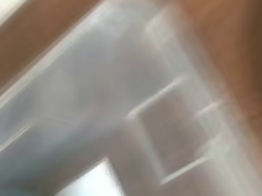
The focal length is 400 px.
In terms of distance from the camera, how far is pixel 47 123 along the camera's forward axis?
0.415m

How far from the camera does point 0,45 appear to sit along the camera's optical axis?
0.467 m

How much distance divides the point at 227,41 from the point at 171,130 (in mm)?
85

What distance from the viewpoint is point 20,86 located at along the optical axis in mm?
270

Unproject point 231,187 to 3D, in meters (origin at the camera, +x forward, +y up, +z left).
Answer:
(0.324, -0.071, -0.078)

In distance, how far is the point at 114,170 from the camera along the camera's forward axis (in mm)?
372

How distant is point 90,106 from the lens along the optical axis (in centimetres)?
39.4

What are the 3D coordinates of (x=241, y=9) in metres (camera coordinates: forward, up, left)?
(0.346, 0.070, -0.086)

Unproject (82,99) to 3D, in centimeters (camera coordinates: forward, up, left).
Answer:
(40.0, -0.2, 5.0)

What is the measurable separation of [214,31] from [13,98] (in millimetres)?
177

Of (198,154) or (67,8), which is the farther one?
(67,8)

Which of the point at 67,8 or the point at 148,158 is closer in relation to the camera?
the point at 148,158

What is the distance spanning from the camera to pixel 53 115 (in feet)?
1.356

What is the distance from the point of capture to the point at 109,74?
391 mm

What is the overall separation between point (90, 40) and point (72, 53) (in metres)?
0.015

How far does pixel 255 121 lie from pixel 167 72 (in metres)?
0.085

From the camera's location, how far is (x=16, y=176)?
0.423m

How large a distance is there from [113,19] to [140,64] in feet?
0.436

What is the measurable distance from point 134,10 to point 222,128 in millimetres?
138

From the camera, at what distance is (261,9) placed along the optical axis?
33.8 centimetres
